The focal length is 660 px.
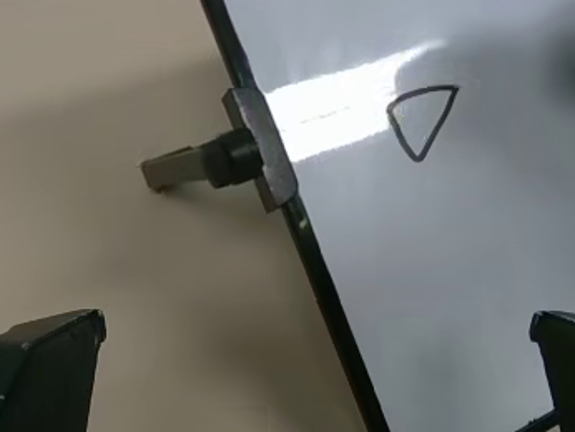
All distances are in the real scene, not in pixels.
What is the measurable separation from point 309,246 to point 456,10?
84 millimetres

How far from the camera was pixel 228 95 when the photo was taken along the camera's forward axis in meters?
0.171

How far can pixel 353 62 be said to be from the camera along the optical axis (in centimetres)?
18.4

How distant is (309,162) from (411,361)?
5.9 cm

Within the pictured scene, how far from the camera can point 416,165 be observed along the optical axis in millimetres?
184

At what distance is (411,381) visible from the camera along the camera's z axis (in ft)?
0.562

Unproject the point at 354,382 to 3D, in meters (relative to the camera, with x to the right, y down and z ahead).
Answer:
(0.017, 0.043, 0.167)

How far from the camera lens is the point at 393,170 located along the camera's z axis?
0.596 ft

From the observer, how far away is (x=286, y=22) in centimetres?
17.8

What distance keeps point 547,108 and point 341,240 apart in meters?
0.078

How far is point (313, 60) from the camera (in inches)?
7.06

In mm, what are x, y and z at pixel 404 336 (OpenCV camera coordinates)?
(31, 32, 174)

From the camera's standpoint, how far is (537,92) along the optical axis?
0.656 feet

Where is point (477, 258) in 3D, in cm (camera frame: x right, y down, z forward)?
(5.3, 1.2, 18.6)

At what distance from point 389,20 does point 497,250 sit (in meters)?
0.071

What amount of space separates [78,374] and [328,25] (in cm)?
12.5

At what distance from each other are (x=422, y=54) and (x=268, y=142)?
5.6cm

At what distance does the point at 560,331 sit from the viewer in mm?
100
